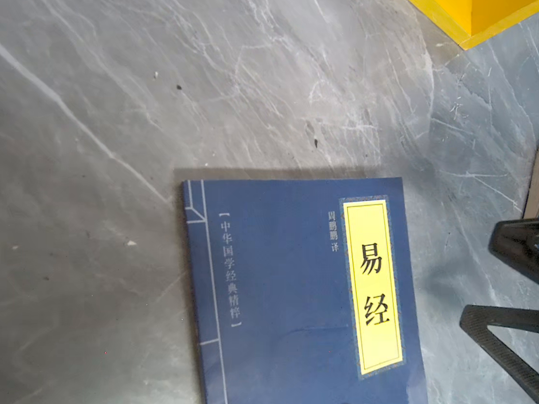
distance camera the yellow label at (374, 286)
I need it in mm. Leave out the unit. 193
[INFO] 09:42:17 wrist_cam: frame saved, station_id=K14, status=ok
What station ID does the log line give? K14
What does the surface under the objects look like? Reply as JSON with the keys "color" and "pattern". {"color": "grey", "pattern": "marbled with pale veins"}
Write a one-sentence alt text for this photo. A blue book with Chinese writing on its cover lies on a grey marbled surface, with part of a yellow object in the top corner.
How long does the yellow label at (374, 286) measure from end to end in mm? Leave out the unit. 93
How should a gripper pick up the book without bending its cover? Grip it firmly across the closed spine.
